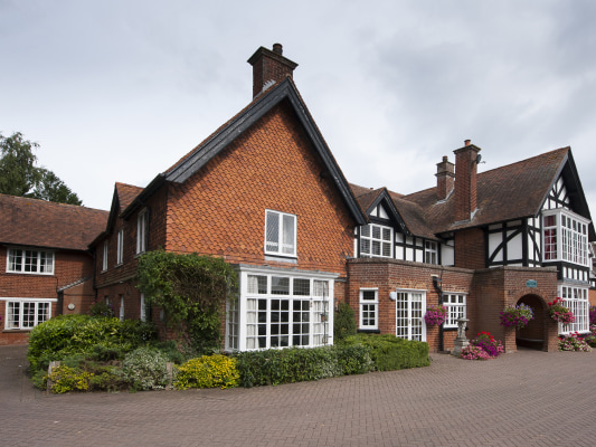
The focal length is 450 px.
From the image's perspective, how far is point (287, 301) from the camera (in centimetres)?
1254

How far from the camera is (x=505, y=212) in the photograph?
66.1 feet

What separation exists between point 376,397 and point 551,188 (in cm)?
1629

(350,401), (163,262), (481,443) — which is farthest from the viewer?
(163,262)

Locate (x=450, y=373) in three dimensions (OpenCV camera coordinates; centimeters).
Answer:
(432, 427, 1270)

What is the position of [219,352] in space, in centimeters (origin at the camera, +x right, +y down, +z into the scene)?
(-205, 339, 1191)

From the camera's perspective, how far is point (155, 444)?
6.35m

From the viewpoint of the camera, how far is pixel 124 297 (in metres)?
16.3

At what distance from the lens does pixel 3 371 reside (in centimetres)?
1340

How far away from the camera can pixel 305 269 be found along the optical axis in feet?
46.3

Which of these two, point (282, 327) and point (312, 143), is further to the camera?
point (312, 143)

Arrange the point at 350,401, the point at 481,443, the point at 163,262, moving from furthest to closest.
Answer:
the point at 163,262 > the point at 350,401 > the point at 481,443

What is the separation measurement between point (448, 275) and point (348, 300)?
470 cm

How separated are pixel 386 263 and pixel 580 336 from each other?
1136cm

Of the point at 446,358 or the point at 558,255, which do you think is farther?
the point at 558,255

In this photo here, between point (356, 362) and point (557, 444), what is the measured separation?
632 centimetres

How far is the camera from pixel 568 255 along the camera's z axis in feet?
67.9

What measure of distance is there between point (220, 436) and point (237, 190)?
814 centimetres

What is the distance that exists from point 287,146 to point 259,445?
10647mm

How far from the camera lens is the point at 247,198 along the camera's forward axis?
13886 mm

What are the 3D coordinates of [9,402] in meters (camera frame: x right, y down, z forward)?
(-5.60, 3.48, 8.93)

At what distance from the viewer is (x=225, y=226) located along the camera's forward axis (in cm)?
1324

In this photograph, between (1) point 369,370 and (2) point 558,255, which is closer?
(1) point 369,370
